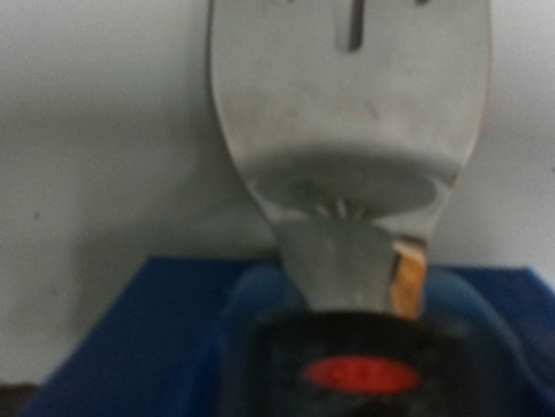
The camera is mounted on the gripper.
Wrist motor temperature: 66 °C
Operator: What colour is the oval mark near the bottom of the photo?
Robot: Red
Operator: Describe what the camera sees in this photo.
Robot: A flat, slotted metal tool that looks like a spatula extends towards the top of the photo, with a black part marked by a red oval at its base. Blue material surrounds the base, and the background is a plain pale grey surface. The picture is rather blurry.
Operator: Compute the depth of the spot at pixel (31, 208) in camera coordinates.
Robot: around 8.6cm
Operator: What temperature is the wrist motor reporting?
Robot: The wrist motor is reporting 66 °C.
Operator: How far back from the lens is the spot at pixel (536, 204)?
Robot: around 8.4cm
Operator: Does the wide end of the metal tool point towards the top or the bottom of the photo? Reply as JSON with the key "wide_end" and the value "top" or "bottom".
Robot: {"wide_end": "top"}
